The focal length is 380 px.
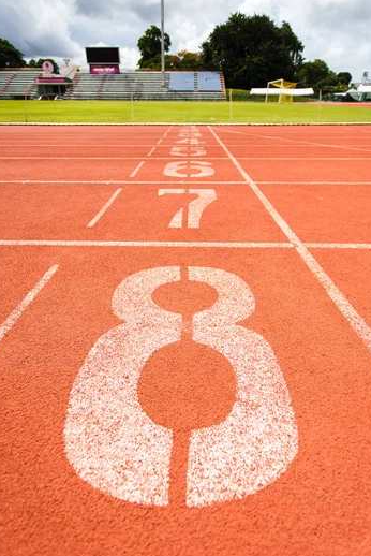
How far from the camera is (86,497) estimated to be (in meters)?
2.16

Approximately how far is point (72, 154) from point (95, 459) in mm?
13589

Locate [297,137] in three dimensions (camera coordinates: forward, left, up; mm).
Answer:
(19191, -5744, 7178)

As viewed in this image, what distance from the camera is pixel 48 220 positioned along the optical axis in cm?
671

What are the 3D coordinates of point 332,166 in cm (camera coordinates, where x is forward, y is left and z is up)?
(1152, -452, 341)

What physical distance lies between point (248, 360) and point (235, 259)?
2.13m

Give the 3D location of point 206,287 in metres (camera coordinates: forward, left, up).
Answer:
(4.32, -0.24, -0.10)

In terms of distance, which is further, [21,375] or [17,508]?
[21,375]

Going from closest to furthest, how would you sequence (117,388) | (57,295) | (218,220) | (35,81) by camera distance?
(117,388), (57,295), (218,220), (35,81)

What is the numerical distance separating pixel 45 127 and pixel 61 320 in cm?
2548

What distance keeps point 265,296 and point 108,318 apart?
1.69 meters

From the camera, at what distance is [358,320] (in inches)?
148

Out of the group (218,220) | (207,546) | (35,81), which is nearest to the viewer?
(207,546)

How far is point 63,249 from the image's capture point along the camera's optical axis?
546 cm

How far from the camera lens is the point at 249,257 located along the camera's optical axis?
517cm

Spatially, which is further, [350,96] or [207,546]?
[350,96]

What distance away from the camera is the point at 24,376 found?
3059 millimetres

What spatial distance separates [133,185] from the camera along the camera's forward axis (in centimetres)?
923

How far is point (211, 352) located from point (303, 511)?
1.39 meters

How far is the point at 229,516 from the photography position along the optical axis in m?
2.06

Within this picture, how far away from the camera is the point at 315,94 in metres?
75.8

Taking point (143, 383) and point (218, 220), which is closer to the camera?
point (143, 383)

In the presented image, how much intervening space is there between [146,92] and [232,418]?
67.5m
